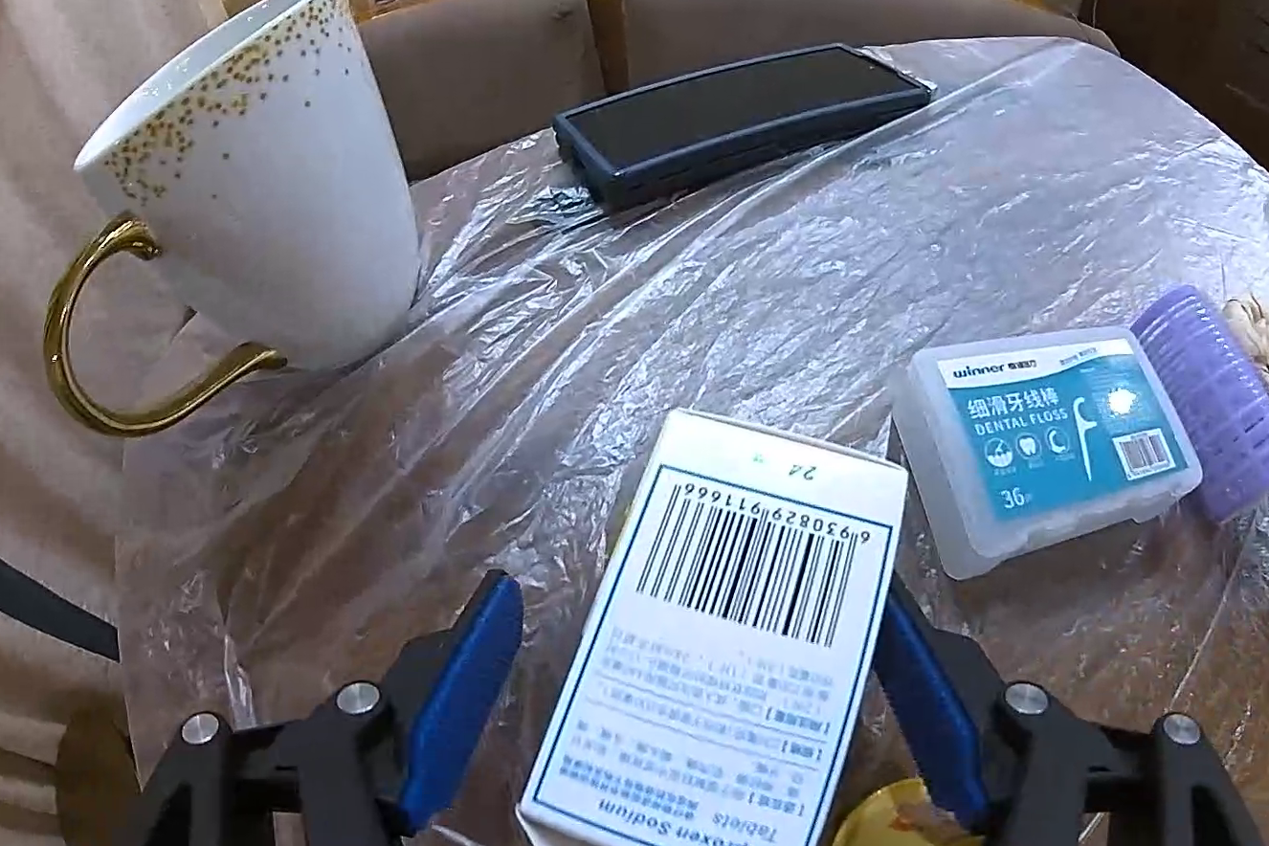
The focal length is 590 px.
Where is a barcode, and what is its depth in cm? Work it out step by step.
Position in the image: (766, 572)
Edges: (656, 534), (846, 588)
Apparent span = √((846 - 656)² + (588 - 534)²) = 198 px
Actual span ≈ 2.6 cm
Distance = focal length · actual span / apparent span = 590 · 2.6 / 198 = 7.7 cm
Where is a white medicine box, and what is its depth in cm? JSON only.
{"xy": [701, 727], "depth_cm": 6.4}
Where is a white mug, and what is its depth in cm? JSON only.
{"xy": [250, 170], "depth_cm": 9.7}
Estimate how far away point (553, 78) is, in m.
0.868
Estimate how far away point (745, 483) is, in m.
0.080
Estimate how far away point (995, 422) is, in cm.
11.8
